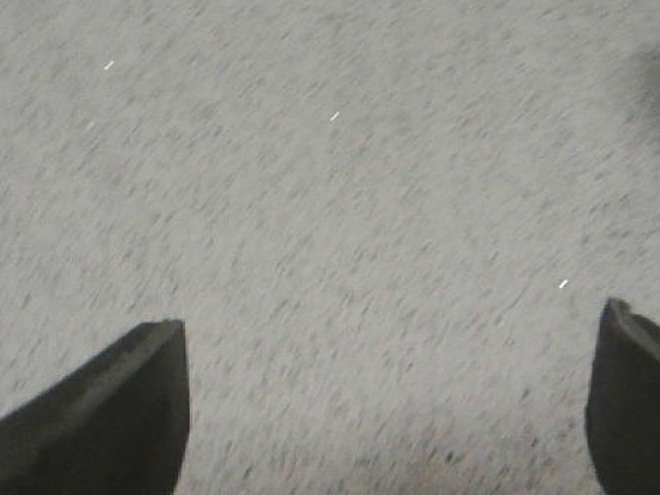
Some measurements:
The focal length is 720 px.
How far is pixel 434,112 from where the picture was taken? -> That's 0.369 meters.
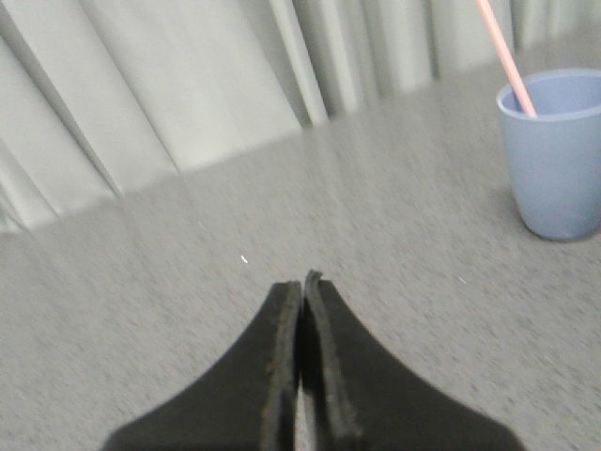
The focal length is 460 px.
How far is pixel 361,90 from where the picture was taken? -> That's 0.707 meters.
